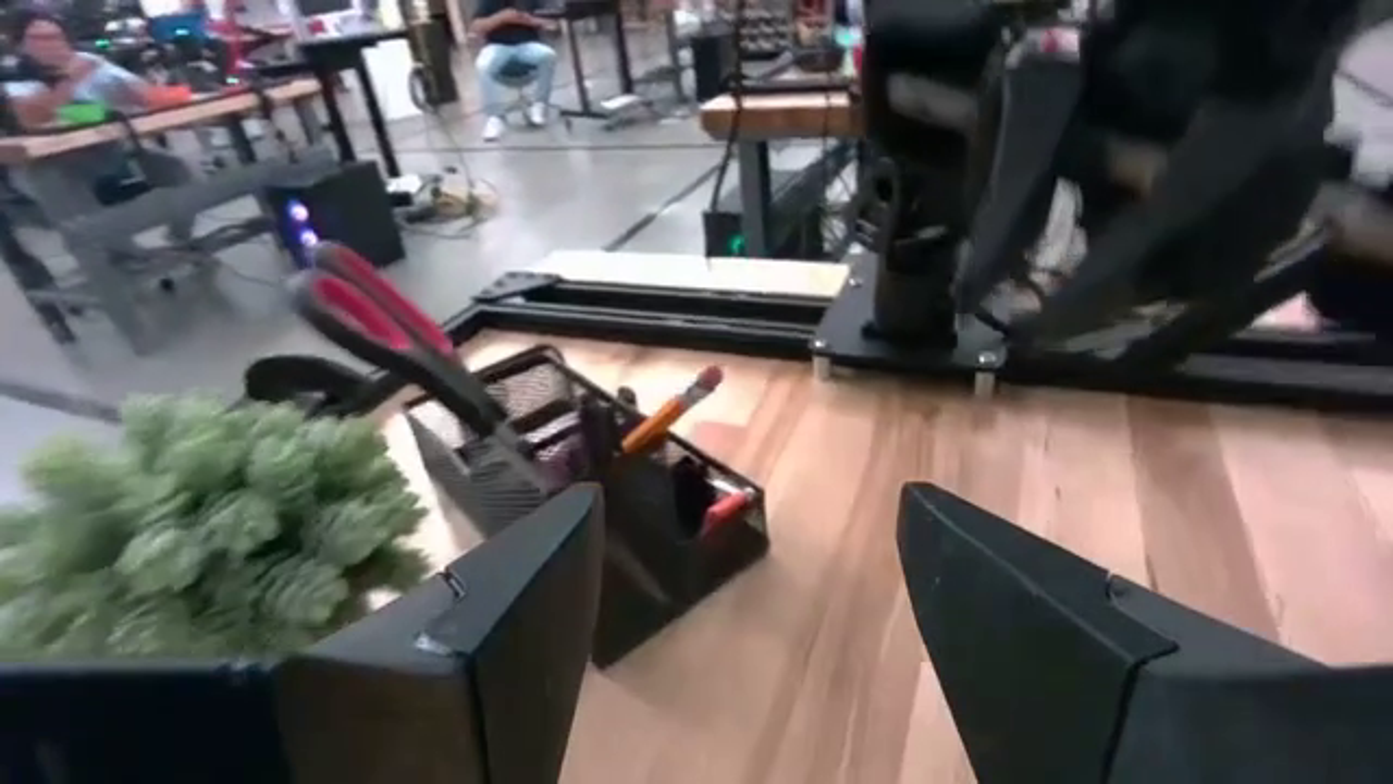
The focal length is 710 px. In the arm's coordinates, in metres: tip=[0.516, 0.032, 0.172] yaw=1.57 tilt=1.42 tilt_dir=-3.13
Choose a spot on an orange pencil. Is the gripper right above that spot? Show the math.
Orange pencil: at (669, 408)
Spot straight below the gripper: below the picture
Error right in the picture: about -0.028 m
Error up in the picture: about 0.145 m
Picture right, in the arm's axes = (cos(yaw), sin(yaw)) = (cos(1.57), sin(1.57)) = (0.001, 1.000)
Picture up, in the arm's axes = (-sin(yaw), cos(yaw)) = (-1.000, 0.001)
Move = error right * picture right + error up * picture up = -0.028 * (0.001, 1.000) + 0.145 * (-1.000, 0.001) = (-0.145, -0.028) m
New position = tip + move = (0.516, 0.032) + (-0.145, -0.028) = (0.371, 0.004) m
Length of the move = sqrt((-0.145)^2 + (-0.028)^2) = 0.148 m
Lined up (within 0.02 m)? 0.148 >= 0.02, so no
